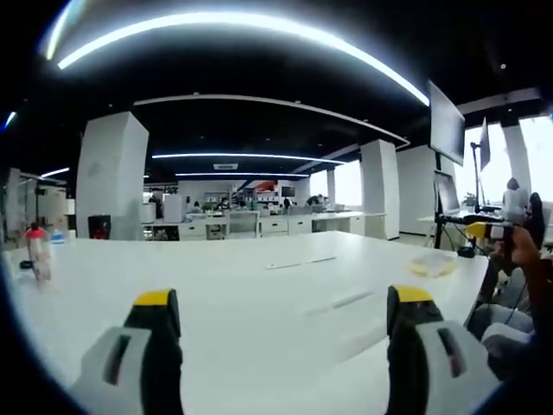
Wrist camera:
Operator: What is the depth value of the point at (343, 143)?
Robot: 470 centimeters
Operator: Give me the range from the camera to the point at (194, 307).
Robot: 33 centimeters
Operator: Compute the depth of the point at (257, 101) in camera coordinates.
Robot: 269 centimeters
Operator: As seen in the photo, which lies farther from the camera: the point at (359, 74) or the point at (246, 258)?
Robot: The point at (359, 74)
